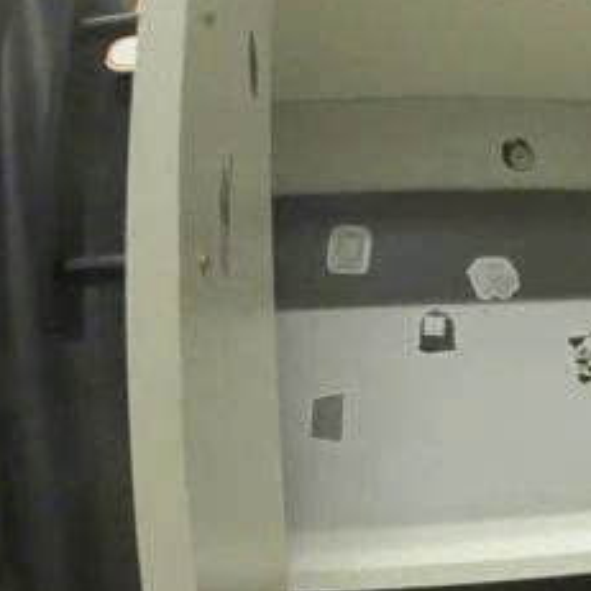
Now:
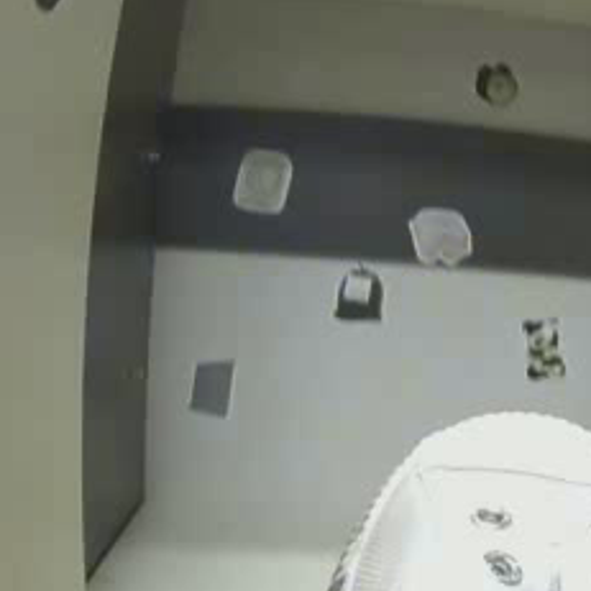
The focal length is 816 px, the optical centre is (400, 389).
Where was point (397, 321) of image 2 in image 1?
[469, 348]
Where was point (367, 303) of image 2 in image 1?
[443, 336]
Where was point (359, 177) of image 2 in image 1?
[423, 238]
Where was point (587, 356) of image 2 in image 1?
out of view
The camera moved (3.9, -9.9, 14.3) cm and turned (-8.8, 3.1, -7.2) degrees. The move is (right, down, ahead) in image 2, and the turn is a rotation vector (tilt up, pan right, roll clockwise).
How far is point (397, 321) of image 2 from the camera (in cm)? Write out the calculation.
Same point in image 1: (469, 348)
Lens distortion: too large to triangulate
Depth: about 64.0 cm
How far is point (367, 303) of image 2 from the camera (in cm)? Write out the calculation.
Same point in image 1: (443, 336)
Lens distortion: too large to triangulate
Depth: about 63.4 cm
